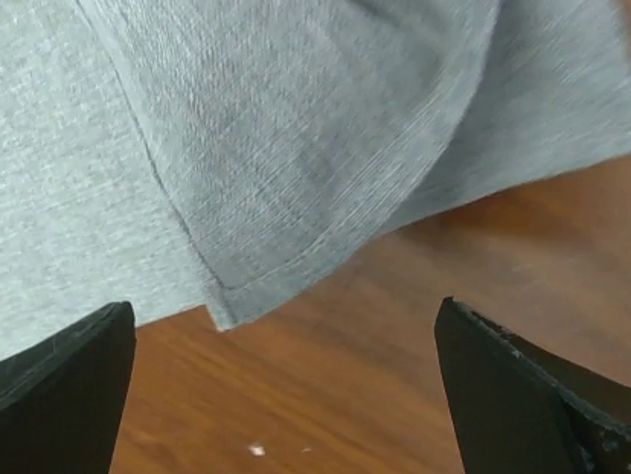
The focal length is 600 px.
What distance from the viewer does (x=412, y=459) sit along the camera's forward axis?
8.54 inches

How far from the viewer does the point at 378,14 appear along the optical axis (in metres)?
0.140

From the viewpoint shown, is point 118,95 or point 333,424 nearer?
point 118,95

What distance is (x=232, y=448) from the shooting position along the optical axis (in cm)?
24.0

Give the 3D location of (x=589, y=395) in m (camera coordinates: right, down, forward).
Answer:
(0.039, 0.023, 0.087)

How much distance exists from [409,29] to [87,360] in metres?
0.101

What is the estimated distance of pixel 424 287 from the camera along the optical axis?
18.7 centimetres

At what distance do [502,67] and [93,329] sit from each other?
0.381 ft

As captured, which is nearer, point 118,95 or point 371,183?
point 371,183

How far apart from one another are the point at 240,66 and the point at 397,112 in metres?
0.037

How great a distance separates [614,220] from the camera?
0.535 ft

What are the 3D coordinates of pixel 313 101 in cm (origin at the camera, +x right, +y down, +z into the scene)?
(-0.1, -3.0, 13.5)

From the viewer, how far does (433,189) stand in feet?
0.561

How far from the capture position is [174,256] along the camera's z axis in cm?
20.7

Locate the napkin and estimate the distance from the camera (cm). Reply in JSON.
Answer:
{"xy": [171, 64], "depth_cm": 13.4}

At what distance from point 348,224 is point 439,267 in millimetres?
50

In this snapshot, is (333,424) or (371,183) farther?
(333,424)

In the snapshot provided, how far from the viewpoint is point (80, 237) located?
215 mm
